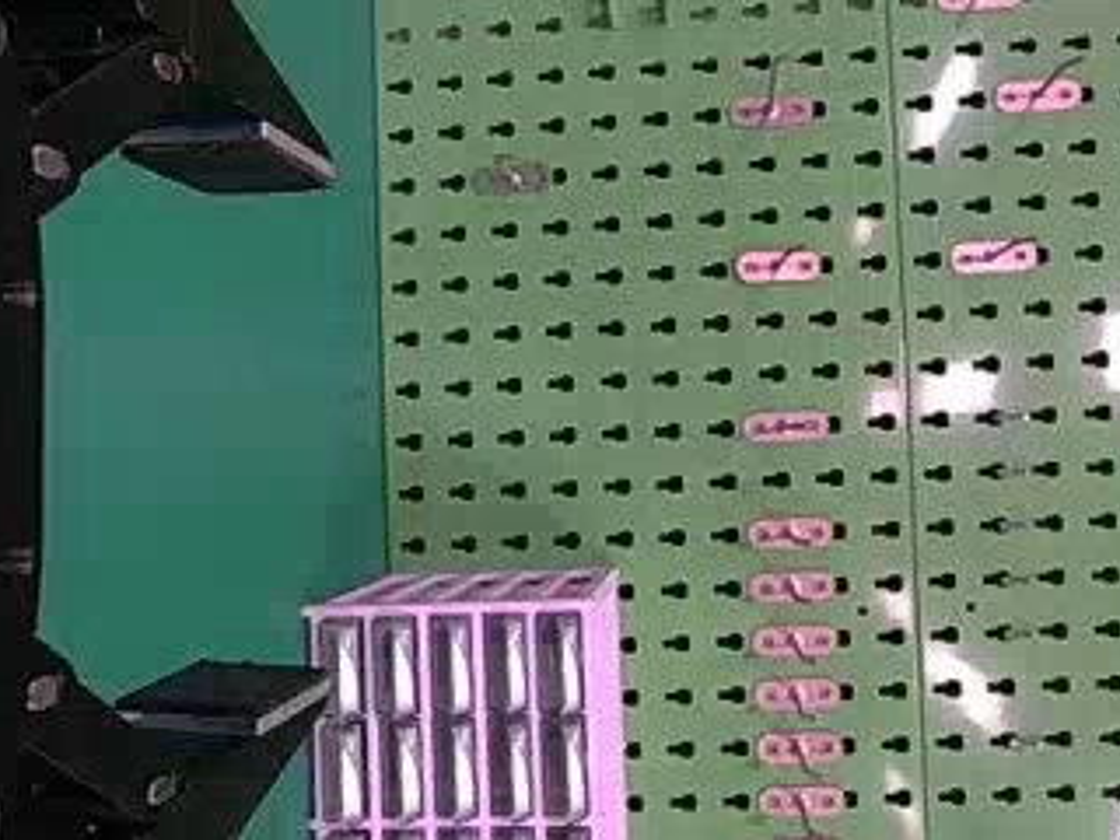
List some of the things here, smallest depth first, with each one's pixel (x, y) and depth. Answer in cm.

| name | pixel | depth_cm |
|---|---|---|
| pink pegboard hook | [1006, 253] | 69.7 |
| pink pegboard hook | [782, 799] | 69.8 |
| pink pegboard hook | [799, 698] | 69.8 |
| pink pegboard hook | [803, 747] | 69.8 |
| pink pegboard hook | [817, 642] | 69.8 |
| pink pegboard hook | [1016, 96] | 70.1 |
| pink pegboard hook | [775, 586] | 70.2 |
| pink pegboard hook | [768, 533] | 70.5 |
| pink pegboard hook | [792, 425] | 70.5 |
| pink pegboard hook | [782, 264] | 70.6 |
| pink pegboard hook | [747, 113] | 71.6 |

